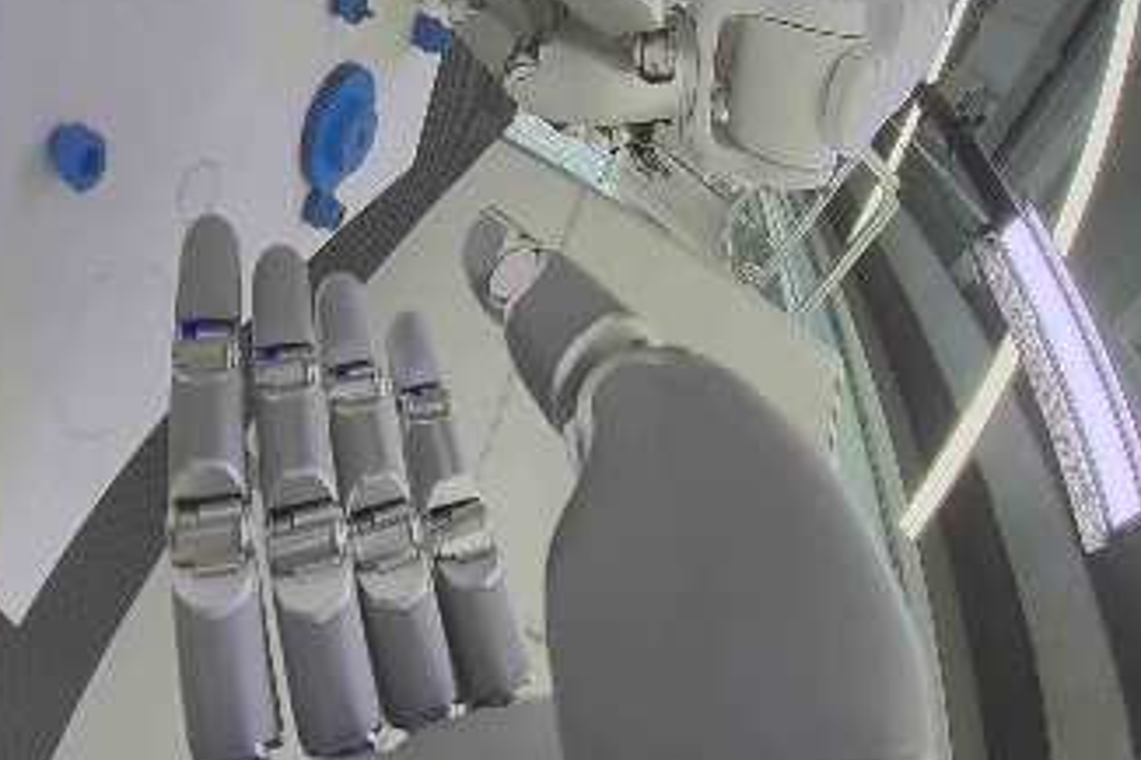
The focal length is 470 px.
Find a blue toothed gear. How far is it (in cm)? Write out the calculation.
Location: (337, 134)
Opposite edges: (315, 224), (355, 64)
Span in pixels = sqrt((355 - 315)^2 + (224 - 64)^2) = 165 px
Actual span: about 8.0 cm
Depth = focal length * actual span / span in pixels = 470 * 8.0 / 165 = 22.8 cm
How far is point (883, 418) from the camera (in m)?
2.06
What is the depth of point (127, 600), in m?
0.22
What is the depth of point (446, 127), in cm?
46.9
